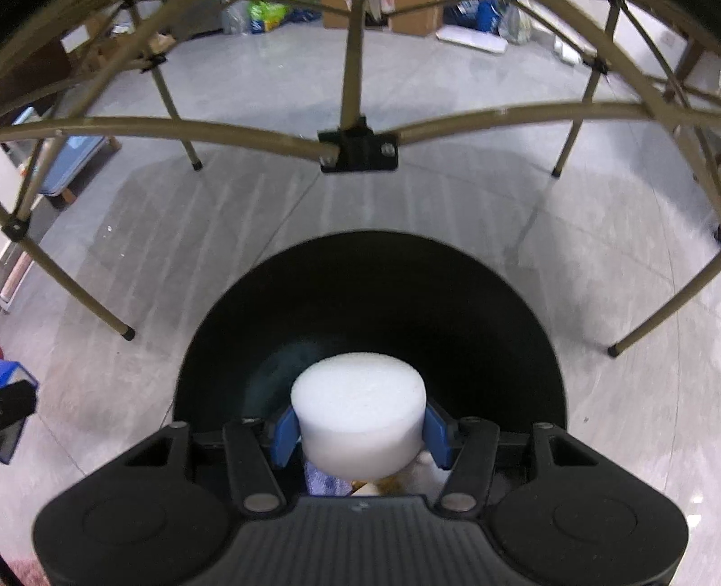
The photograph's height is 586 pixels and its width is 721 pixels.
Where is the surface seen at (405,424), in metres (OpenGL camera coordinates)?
(0.014, -0.033, -0.108)

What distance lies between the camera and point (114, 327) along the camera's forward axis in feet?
1.45

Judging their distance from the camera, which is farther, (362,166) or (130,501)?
(362,166)

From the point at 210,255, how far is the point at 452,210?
0.45 meters

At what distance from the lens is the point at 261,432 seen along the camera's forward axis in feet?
0.32

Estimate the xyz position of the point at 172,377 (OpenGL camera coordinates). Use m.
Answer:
(-0.295, -0.080, -0.457)

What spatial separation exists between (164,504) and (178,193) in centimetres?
76.8

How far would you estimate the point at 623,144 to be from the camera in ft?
2.37

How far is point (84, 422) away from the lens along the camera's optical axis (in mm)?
424

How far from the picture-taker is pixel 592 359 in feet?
1.47

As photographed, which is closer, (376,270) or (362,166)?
(362,166)

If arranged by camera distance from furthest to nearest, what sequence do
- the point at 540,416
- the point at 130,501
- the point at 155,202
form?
the point at 155,202
the point at 540,416
the point at 130,501

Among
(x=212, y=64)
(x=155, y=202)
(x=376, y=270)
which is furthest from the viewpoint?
(x=212, y=64)

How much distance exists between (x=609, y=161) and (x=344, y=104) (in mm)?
911

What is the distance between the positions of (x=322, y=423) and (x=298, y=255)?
0.13 metres

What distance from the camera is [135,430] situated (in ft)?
1.38

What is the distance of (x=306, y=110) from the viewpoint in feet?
2.44

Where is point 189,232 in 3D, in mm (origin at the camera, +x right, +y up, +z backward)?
(-338, 183, -576)

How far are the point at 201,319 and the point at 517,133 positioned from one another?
841 mm

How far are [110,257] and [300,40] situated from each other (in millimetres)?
1241

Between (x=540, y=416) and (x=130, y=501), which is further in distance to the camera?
(x=540, y=416)

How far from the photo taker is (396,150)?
0.19m

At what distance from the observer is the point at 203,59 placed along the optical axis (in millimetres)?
1073
